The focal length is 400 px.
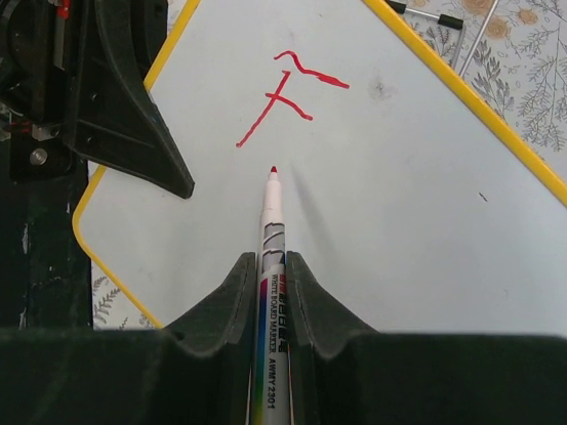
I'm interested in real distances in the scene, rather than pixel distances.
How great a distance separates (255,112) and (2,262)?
13.58 inches

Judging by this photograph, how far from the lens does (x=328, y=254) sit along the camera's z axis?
231mm

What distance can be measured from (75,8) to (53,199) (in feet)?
0.880

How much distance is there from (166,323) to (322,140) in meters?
0.192

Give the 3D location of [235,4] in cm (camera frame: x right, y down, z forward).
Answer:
(-2.4, -10.5, 20.1)

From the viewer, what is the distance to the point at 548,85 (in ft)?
1.388

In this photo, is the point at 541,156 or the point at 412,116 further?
the point at 541,156

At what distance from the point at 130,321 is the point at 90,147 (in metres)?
0.193

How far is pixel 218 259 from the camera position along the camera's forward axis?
0.265m

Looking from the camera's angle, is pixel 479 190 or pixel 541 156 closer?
pixel 479 190

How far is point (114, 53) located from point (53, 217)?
0.856 ft

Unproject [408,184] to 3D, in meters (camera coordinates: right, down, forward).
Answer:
(0.062, -0.014, 0.200)

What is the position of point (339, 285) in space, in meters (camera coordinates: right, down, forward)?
(0.033, 0.042, 0.235)

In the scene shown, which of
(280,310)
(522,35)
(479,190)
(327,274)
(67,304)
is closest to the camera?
(280,310)

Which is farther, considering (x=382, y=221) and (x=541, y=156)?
(x=541, y=156)

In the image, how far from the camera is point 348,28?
187 mm

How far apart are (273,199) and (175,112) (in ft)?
0.353

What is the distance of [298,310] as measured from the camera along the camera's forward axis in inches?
3.68

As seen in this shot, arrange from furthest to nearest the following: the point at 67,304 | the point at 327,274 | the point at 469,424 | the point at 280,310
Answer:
1. the point at 67,304
2. the point at 327,274
3. the point at 280,310
4. the point at 469,424

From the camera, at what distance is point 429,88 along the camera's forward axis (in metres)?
0.183

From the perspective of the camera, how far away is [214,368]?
0.165 ft

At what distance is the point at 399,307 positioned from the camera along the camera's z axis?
0.225 metres

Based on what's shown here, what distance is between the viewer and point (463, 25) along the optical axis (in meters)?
0.446
